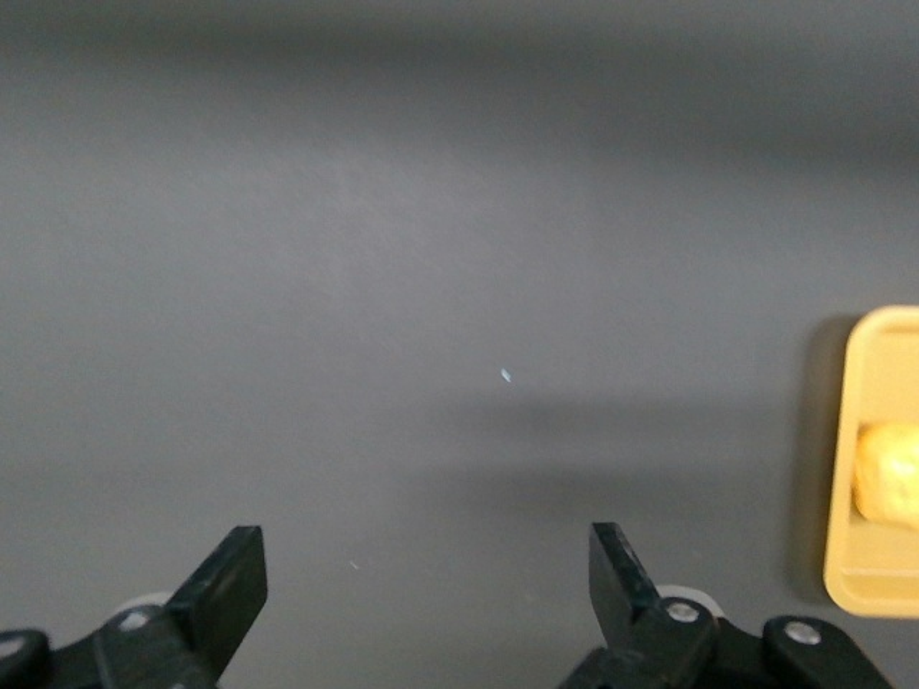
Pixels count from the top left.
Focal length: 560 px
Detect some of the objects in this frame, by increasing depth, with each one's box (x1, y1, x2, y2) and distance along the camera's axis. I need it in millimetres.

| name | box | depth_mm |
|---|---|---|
| yellow round object | [853, 423, 919, 528] | 436 |
| yellow plastic tray | [824, 306, 919, 617] | 492 |

